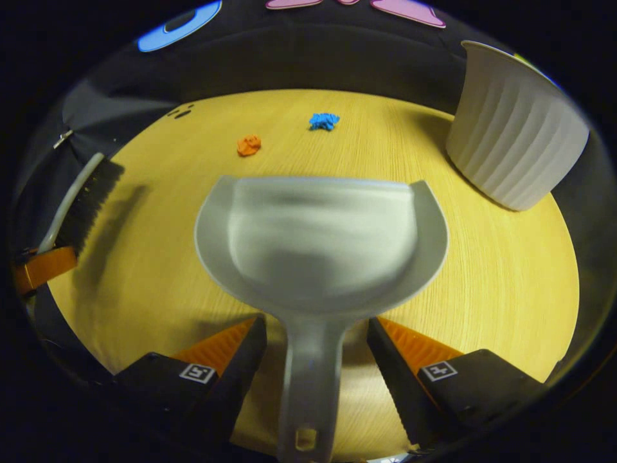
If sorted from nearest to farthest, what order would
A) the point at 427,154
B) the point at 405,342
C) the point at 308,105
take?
the point at 405,342, the point at 427,154, the point at 308,105

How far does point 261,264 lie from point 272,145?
7.60 inches

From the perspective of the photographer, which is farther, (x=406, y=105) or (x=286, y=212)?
(x=406, y=105)

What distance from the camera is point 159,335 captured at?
12.9cm

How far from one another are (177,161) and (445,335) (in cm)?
41.9

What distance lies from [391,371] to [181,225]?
0.768 ft

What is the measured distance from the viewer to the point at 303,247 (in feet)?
0.560

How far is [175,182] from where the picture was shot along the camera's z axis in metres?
0.233

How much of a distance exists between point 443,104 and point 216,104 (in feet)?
1.922

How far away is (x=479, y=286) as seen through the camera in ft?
0.460

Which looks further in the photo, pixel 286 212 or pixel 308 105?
pixel 308 105

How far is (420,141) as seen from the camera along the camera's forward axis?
0.265 meters

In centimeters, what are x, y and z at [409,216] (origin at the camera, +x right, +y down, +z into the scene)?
(9.5, -1.7, 17.8)

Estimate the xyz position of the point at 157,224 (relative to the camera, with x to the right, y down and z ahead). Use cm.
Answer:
(-18.0, -1.0, 19.7)

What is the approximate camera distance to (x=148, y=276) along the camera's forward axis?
6.36 inches

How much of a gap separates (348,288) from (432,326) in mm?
82

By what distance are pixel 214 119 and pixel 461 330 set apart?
0.538 metres

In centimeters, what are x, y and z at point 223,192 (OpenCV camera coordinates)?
(-8.1, -4.2, 18.0)

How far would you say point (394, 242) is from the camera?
6.61 inches

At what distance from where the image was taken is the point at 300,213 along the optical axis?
0.185m

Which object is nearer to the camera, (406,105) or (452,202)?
(452,202)

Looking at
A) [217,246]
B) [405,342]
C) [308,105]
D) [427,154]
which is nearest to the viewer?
[405,342]

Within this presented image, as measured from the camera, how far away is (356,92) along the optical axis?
0.398 meters
